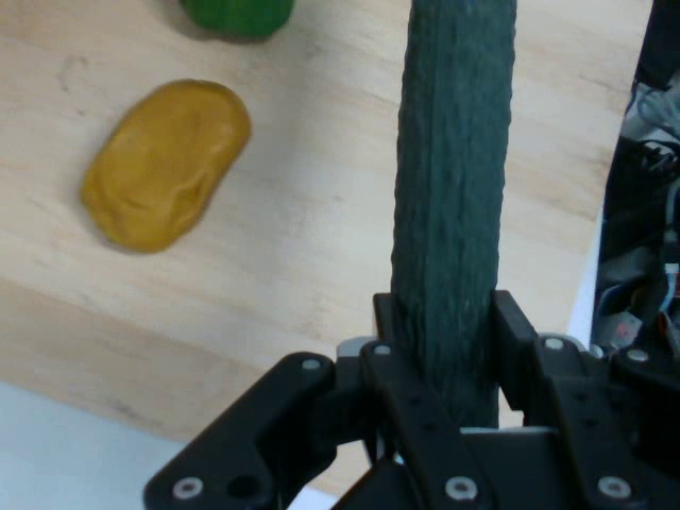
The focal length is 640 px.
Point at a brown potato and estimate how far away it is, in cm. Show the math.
Position in the image: (165, 162)
Edge pixels: (109, 240), (220, 84)
Size in pixels = sqrt((220 - 109)^2 + (240 - 84)^2) = 191 px
Actual size ≈ 9.1 cm
Depth = focal length * actual size / size in pixels = 640 * 9.1 / 191 = 30.5 cm
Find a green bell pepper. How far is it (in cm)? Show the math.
Position in the image: (239, 16)
Edge pixels: (191, 19), (287, 19)
Size in pixels = 287 - 191 = 96 px
Actual size ≈ 5.1 cm
Depth = focal length * actual size / size in pixels = 640 * 5.1 / 96 = 34.0 cm
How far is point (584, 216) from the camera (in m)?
0.378
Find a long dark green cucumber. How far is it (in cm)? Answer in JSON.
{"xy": [456, 181], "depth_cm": 17.6}
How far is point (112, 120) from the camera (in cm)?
34.3
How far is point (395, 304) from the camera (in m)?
0.183
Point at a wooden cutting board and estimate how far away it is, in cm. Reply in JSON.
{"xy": [299, 244], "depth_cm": 34.3}
